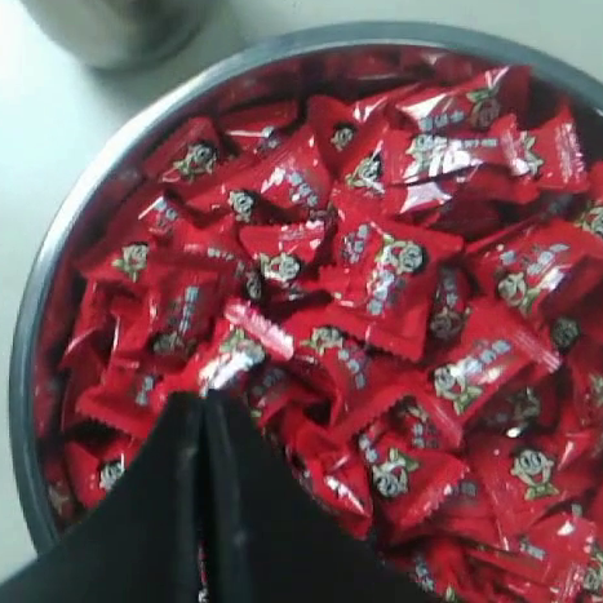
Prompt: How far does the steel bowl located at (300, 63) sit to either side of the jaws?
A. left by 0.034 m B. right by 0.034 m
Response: B. right by 0.034 m

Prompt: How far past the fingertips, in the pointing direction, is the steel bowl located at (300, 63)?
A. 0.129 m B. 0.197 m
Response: A. 0.129 m

